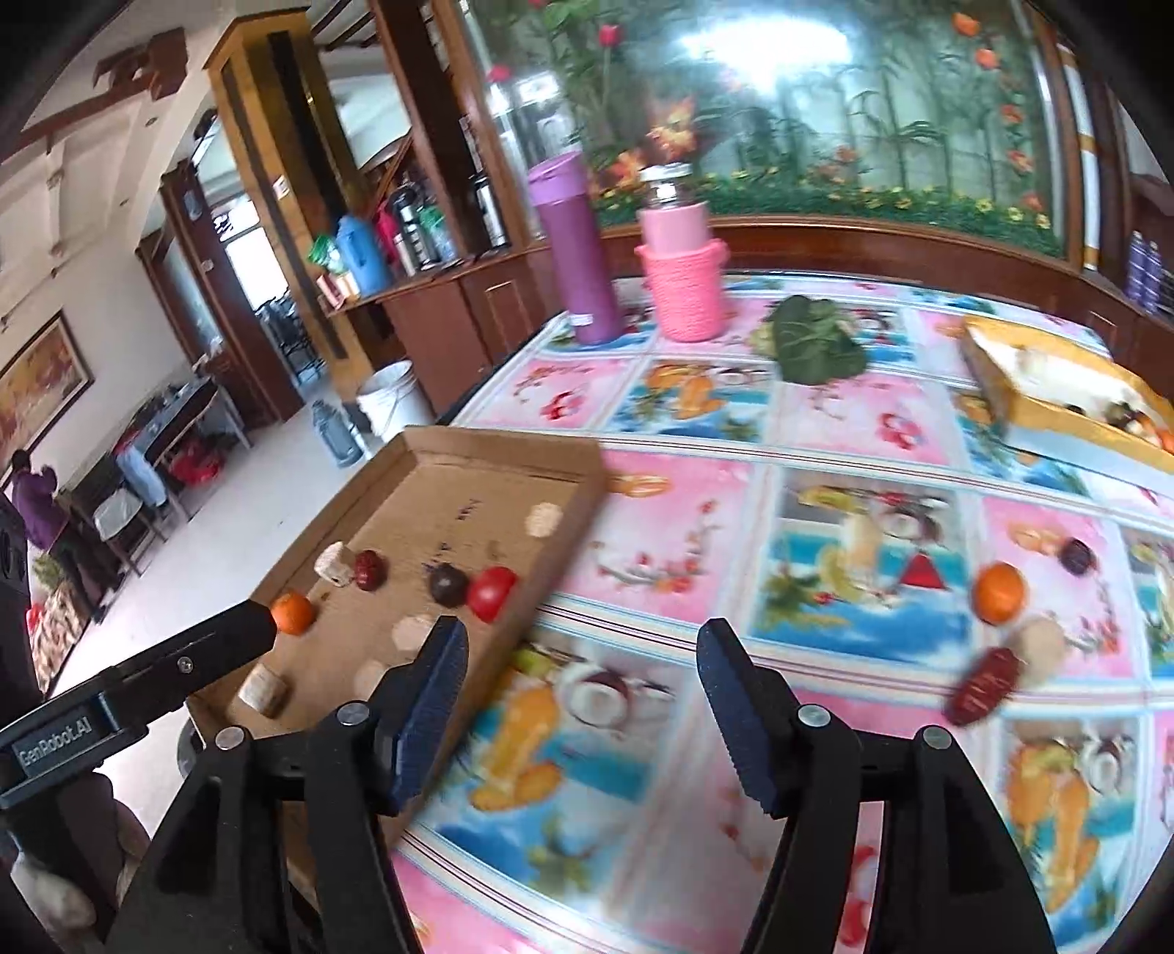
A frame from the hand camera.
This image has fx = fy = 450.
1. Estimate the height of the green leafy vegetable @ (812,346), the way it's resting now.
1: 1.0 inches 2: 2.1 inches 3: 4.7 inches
2
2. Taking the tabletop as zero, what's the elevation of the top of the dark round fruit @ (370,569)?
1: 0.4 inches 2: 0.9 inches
2
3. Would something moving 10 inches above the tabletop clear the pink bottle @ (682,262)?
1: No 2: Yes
2
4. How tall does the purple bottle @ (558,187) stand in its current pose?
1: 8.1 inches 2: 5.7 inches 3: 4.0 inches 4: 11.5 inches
1
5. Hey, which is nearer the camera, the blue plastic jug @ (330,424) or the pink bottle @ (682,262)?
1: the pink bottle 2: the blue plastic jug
1
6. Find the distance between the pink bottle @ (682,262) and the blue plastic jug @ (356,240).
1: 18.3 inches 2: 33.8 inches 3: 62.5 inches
3
